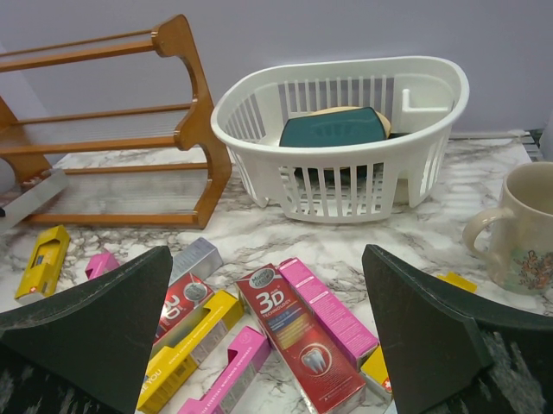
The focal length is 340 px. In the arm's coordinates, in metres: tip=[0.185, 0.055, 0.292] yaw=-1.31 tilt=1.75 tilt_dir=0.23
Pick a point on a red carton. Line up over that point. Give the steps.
Red carton: at (333, 388)
Going straight down, the gripper lands: below the image
Offset right in the image: about 0.018 m
Offset up in the image: about 0.039 m
Image right, in the arm's axes = (cos(yaw), sin(yaw)) = (cos(-1.31), sin(-1.31)) = (0.258, -0.966)
Image up, in the arm's axes = (-sin(yaw), cos(yaw)) = (0.966, 0.258)
Move = offset right * image right + offset up * image up = 0.018 * (0.258, -0.966) + 0.039 * (0.966, 0.258) = (0.042, -0.007) m
Goal = tip + move = (0.185, 0.055) + (0.042, -0.007) = (0.227, 0.048) m
Length of the move = sqrt(0.042^2 + (-0.007)^2) = 0.043 m
Lined up to begin with (within 0.02 m)? 0.043 >= 0.02, so no
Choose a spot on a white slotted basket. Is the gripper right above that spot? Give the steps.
White slotted basket: at (352, 183)
Going straight down, the gripper lands: below the image
Offset right in the image: about 0.080 m
Offset up in the image: about 0.286 m
Image right, in the arm's axes = (cos(yaw), sin(yaw)) = (cos(-1.31), sin(-1.31)) = (0.258, -0.966)
Image up, in the arm's axes = (-sin(yaw), cos(yaw)) = (0.966, 0.258)
Move = offset right * image right + offset up * image up = 0.080 * (0.258, -0.966) + 0.286 * (0.966, 0.258) = (0.297, -0.003) m
Goal = tip + move = (0.185, 0.055) + (0.297, -0.003) = (0.482, 0.052) m
Length of the move = sqrt(0.297^2 + (-0.003)^2) = 0.297 m
Lined up (within 0.02 m)? 0.297 >= 0.02, so no
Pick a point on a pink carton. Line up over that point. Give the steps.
Pink carton: at (354, 340)
Going straight down, the gripper lands: below the image
Offset right in the image: about 0.047 m
Offset up in the image: about 0.089 m
Image right, in the arm's axes = (cos(yaw), sin(yaw)) = (cos(-1.31), sin(-1.31)) = (0.258, -0.966)
Image up, in the arm's axes = (-sin(yaw), cos(yaw)) = (0.966, 0.258)
Move = offset right * image right + offset up * image up = 0.047 * (0.258, -0.966) + 0.089 * (0.966, 0.258) = (0.098, -0.022) m
Goal = tip + move = (0.185, 0.055) + (0.098, -0.022) = (0.283, 0.033) m
Length of the move = sqrt(0.098^2 + (-0.022)^2) = 0.100 m
Lined up to begin with (within 0.02 m)? 0.100 >= 0.02, so no
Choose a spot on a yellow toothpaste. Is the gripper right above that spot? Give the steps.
Yellow toothpaste: at (169, 368)
Going straight down, the gripper lands: below the image
Offset right in the image: about -0.161 m
Offset up in the image: about 0.077 m
Image right, in the arm's axes = (cos(yaw), sin(yaw)) = (cos(-1.31), sin(-1.31)) = (0.258, -0.966)
Image up, in the arm's axes = (-sin(yaw), cos(yaw)) = (0.966, 0.258)
Move = offset right * image right + offset up * image up = -0.161 * (0.258, -0.966) + 0.077 * (0.966, 0.258) = (0.033, 0.175) m
Goal = tip + move = (0.185, 0.055) + (0.033, 0.175) = (0.218, 0.230) m
Length of the move = sqrt(0.033^2 + 0.175^2) = 0.178 m
Lined up (within 0.02 m)? 0.178 >= 0.02, so no
